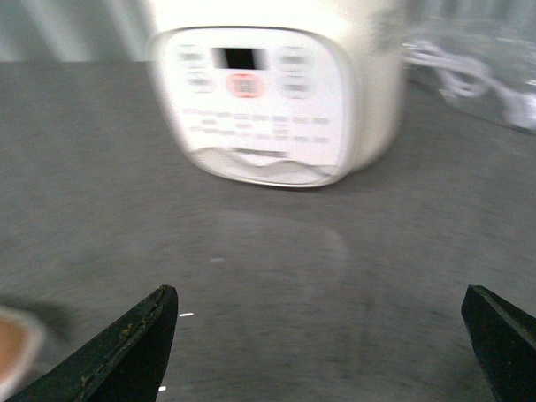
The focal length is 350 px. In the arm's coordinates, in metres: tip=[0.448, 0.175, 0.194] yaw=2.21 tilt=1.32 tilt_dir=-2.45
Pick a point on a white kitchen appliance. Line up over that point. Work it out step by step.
White kitchen appliance: pixel (279, 93)
Spot straight below the gripper: below the picture
Gap right in the picture ≈ -0.016 m
Gap up in the picture ≈ 0.169 m
Picture right, in the arm's axes = (cos(yaw), sin(yaw)) = (cos(2.21), sin(2.21)) = (-0.597, 0.803)
Picture up, in the arm's axes = (-sin(yaw), cos(yaw)) = (-0.803, -0.597)
Move = gap right * picture right + gap up * picture up = -0.016 * (-0.597, 0.803) + 0.169 * (-0.803, -0.597) = (-0.126, -0.114) m
Goal = tip + move = (0.448, 0.175) + (-0.126, -0.114) = (0.322, 0.061) m
Distance to move = sqrt((-0.126)^2 + (-0.114)^2) = 0.170 m
Lined up already (within 0.02 m)? 0.170 >= 0.02, so no
